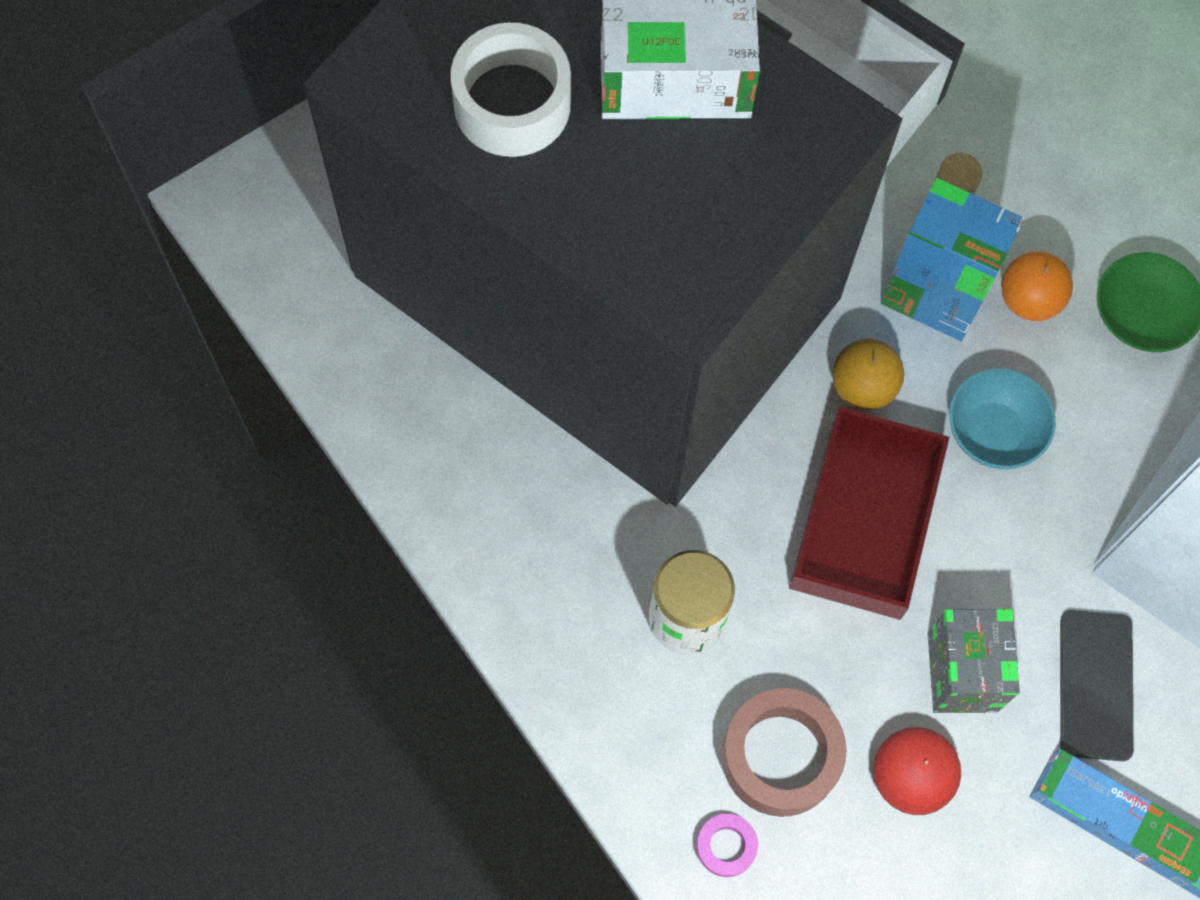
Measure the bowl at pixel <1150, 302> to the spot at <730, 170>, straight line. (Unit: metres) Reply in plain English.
Around 0.59 meters, point to point.

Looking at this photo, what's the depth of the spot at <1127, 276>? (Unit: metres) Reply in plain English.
Looks like 1.92 meters.

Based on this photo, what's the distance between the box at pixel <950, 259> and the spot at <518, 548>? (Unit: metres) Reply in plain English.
It's about 0.49 meters.

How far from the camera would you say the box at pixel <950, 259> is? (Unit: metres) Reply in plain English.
Roughly 1.77 meters from the viewpoint.

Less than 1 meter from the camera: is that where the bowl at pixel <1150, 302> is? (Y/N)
N

